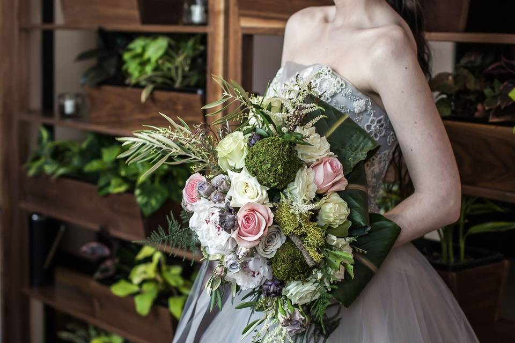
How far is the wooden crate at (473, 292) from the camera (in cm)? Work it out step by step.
Edge pixels: (437, 270), (508, 269)
Physical span ≈ 22.1 cm
Span in the image = √((508 − 437)² + (270 − 269)²) = 71 px
Focal length ≈ 620 px
Depth = focal length × physical span / span in the image = 620 × 22.1 / 71 = 193.0 cm
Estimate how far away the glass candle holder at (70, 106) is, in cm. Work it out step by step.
Edge pixels: (57, 105), (82, 105)
Physical span ≈ 12.2 cm
Span in the image = 82 − 57 = 25 px
Depth = focal length × physical span / span in the image = 620 × 12.2 / 25 = 302.6 cm
